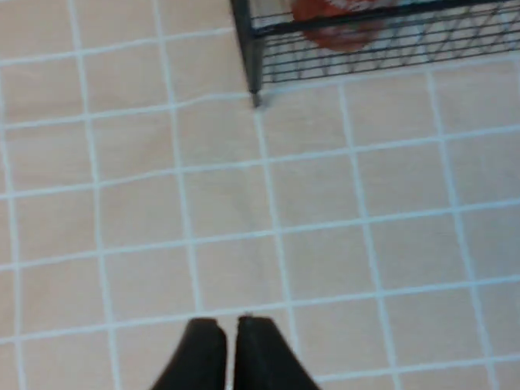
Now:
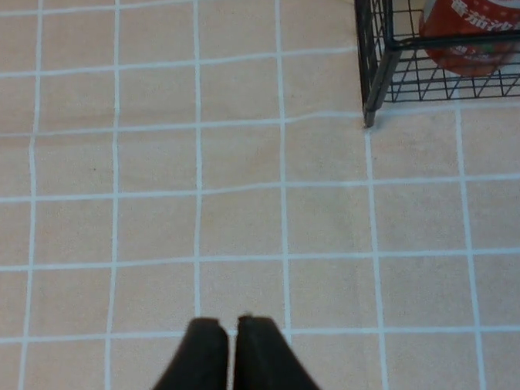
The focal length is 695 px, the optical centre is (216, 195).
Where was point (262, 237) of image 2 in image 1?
[162, 224]
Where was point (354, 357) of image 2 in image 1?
hidden
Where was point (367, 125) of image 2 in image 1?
[255, 104]
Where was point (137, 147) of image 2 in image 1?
[27, 143]
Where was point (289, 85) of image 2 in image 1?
[177, 68]
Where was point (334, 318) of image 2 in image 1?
[239, 298]
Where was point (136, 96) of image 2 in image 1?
[21, 90]
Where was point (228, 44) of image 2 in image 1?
[111, 29]
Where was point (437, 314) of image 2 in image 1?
[336, 284]
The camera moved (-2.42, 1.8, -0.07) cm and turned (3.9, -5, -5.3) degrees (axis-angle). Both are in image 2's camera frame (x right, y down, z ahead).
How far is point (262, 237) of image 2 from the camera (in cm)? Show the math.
Match in image 1: (162, 224)
Lens distortion: small
Corrected for the turn = (162, 224) rotated by (-3.9, 5, 5.3) degrees = (218, 269)
Parallax in x = 218 − 262 = -44 px
Pixels from centre = 218 − 216 = 2 px
Depth = (focal length × move right − pixels from centre × move ahead) / parallax = (695 × (-2.42) − 2 × (-0.07)) / (-44) = (-1681.9 − (-0.14)) / (-44) = -1681.76 / (-44) = 38.2 cm
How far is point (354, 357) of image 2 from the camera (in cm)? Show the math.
Match in image 1: hidden, so can't triangulate
Estimated depth ≈ 36.2 cm
